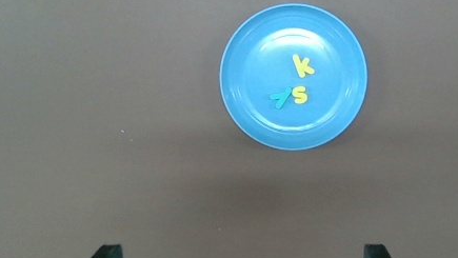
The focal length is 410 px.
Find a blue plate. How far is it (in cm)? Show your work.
Position in the image: (251, 112)
Opposite edges: (219, 76), (367, 76)
Size in the image = 367 − 219 = 148 px
Physical size ≈ 19.9 cm
Depth = focal length × physical size / size in the image = 410 × 19.9 / 148 = 55.1 cm
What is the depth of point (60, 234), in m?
0.608
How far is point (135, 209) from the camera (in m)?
0.600
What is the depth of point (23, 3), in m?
0.569
